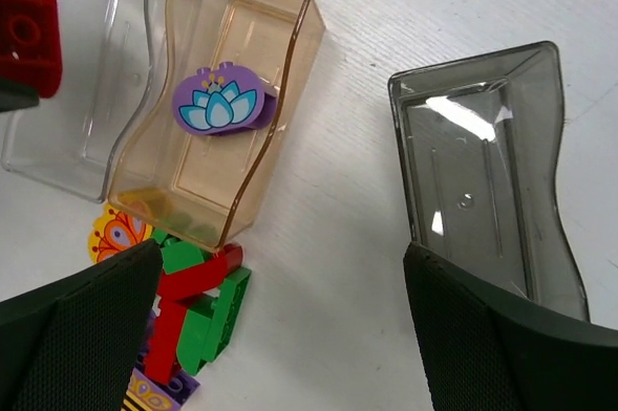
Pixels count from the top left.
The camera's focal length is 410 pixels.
The side of the image the grey bin at 487,178 must move toward to reach the peach bin at 237,42 is the left.
the on-screen vertical direction for getting the peach bin at 237,42 to the grey bin at 487,178 is down
